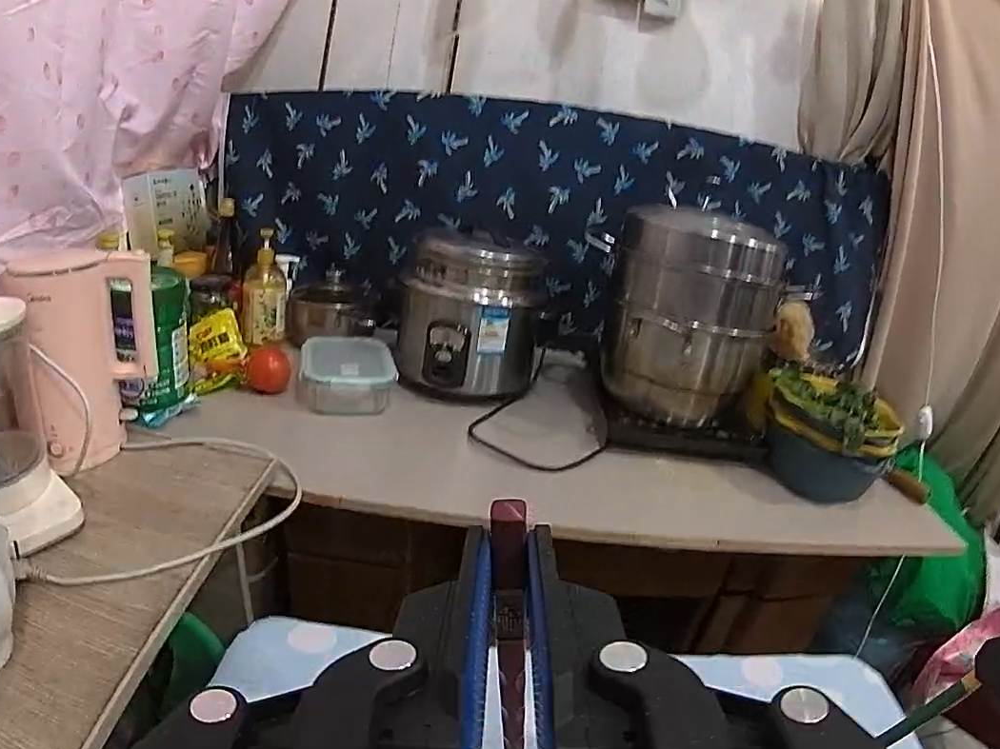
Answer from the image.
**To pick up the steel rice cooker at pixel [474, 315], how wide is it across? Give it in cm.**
I'd estimate 22.7 cm.

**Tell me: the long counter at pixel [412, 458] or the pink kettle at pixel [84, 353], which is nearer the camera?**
Pretty sure it's the pink kettle.

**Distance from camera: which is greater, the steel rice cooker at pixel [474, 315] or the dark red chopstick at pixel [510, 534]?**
The steel rice cooker is further.

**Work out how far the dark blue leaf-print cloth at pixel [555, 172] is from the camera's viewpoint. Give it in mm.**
I'd estimate 1090 mm.

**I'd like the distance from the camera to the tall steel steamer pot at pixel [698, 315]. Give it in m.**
Estimated at 0.821 m.

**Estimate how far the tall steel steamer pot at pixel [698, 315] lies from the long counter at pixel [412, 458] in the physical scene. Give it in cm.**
Roughly 45.5 cm.

